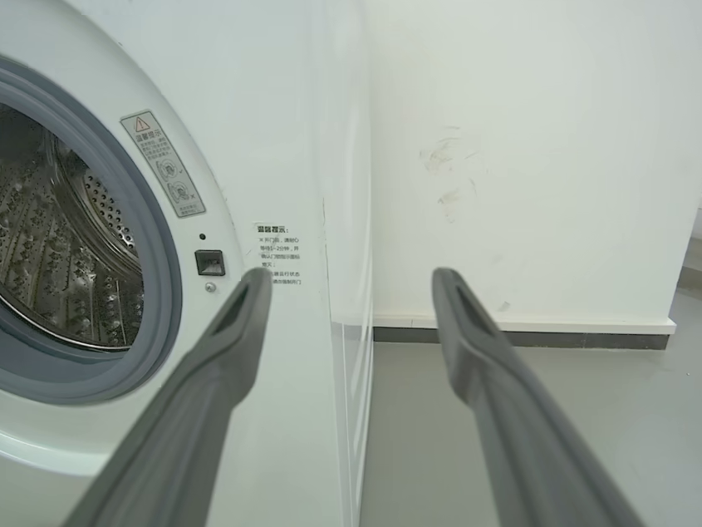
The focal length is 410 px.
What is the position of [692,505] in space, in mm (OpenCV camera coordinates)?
(532, 378, 622)

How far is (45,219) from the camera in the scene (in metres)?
0.67

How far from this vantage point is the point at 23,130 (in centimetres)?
60.8

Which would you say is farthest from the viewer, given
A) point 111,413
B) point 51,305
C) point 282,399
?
point 51,305

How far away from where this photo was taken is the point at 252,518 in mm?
438

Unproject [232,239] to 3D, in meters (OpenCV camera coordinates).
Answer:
(-0.093, -0.019, 0.319)

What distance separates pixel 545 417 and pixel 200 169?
0.937ft

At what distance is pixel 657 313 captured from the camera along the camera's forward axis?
3.031 feet

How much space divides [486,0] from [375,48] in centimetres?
21.8

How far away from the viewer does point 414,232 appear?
0.93 m

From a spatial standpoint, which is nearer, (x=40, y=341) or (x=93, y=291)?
(x=40, y=341)

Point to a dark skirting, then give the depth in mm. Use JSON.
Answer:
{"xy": [522, 337], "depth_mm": 983}

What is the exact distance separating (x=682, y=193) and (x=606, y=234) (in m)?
0.16

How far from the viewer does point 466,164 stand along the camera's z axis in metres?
0.86

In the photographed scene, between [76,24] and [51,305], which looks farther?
[51,305]

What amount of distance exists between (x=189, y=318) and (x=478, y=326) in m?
0.32

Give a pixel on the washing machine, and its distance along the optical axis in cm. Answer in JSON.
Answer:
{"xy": [281, 128], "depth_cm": 26.2}

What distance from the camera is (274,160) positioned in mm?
271

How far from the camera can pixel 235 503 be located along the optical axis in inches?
16.90
